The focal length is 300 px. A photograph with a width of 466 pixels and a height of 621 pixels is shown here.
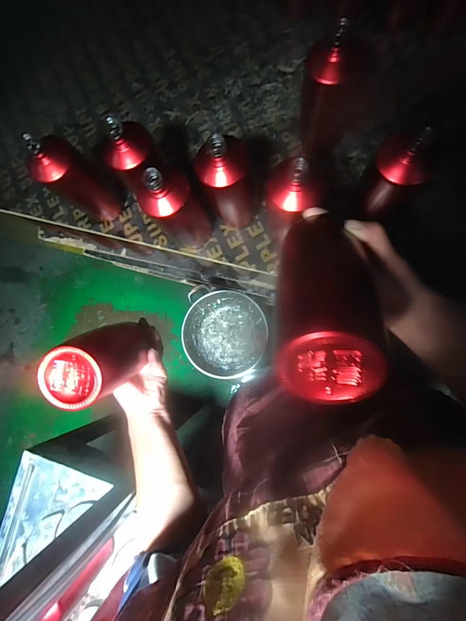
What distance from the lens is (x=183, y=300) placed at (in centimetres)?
139.2

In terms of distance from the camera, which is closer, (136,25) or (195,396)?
(136,25)

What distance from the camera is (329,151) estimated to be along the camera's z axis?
57.4cm

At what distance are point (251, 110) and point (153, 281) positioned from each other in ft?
3.081

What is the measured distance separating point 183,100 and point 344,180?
0.379 meters

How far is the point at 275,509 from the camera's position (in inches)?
8.97

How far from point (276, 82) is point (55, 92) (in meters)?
0.533

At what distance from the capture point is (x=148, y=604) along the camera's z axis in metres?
0.201

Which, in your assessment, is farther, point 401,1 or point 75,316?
point 75,316

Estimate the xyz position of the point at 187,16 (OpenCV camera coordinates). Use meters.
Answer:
(-0.098, -0.640, 0.652)

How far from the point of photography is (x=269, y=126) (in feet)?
1.970

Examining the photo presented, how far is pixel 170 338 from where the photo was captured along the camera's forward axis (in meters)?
1.425

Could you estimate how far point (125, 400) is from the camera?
45.7 cm

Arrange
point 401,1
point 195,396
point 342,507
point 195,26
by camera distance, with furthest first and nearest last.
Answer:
point 195,396
point 195,26
point 401,1
point 342,507

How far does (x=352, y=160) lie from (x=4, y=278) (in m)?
1.734

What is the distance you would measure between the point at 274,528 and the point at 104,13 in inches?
39.90

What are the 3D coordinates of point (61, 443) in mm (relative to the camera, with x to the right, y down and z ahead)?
(-423, 328, 739)

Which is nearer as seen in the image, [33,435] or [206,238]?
[206,238]

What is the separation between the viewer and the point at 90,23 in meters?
0.685

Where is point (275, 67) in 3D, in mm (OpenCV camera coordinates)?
(86, -492, 608)

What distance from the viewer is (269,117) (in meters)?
0.601

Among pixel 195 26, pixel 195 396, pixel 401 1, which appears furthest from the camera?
pixel 195 396

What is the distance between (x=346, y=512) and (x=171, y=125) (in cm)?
71.2
